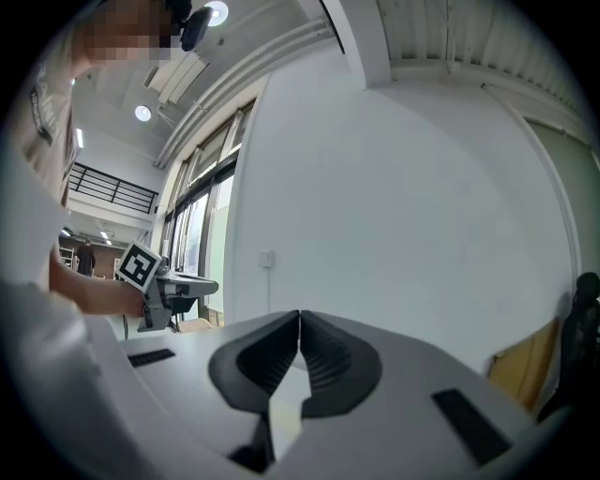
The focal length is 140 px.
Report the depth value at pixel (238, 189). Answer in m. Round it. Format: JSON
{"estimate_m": 0.98}
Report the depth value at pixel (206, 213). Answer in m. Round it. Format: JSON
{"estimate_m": 1.66}
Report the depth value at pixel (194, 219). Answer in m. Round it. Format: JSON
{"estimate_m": 1.98}
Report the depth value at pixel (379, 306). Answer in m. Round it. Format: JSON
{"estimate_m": 0.47}
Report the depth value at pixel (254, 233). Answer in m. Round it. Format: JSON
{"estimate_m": 0.82}
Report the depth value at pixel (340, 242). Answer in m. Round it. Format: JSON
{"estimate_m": 0.59}
